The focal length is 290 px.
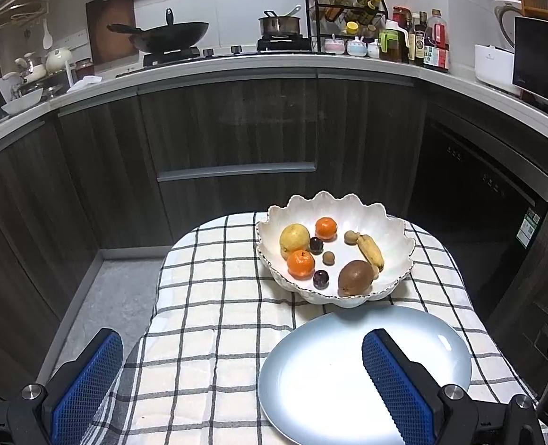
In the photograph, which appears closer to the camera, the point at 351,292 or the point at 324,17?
the point at 351,292

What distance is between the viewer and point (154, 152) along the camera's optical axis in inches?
38.15

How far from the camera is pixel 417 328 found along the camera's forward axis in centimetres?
39.5

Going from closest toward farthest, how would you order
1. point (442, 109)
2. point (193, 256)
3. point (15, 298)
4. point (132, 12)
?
point (193, 256) < point (15, 298) < point (442, 109) < point (132, 12)

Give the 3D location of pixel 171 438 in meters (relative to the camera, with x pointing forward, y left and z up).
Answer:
(0.266, 0.119, -0.263)

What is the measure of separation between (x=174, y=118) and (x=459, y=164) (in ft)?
3.05

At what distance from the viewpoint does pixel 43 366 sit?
67.1 centimetres

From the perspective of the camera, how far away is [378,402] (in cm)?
30.7

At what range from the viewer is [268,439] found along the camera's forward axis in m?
0.28

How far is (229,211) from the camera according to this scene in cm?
113.6

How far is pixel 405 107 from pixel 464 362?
881 mm

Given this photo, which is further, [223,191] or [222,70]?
[223,191]

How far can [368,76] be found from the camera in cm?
86.0

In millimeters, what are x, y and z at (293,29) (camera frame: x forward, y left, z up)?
(978, -99, 775)

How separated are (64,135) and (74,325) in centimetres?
77.2

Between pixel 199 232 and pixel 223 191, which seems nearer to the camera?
pixel 199 232

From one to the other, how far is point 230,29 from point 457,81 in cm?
106.2

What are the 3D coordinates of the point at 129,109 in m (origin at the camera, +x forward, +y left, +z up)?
(0.860, 0.485, 0.404)

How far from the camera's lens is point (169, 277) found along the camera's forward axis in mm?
508

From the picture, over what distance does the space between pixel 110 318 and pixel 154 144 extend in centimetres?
70.1

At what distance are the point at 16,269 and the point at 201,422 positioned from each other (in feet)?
2.62

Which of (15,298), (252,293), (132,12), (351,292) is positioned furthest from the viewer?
(132,12)

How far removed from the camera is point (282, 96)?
0.90 meters
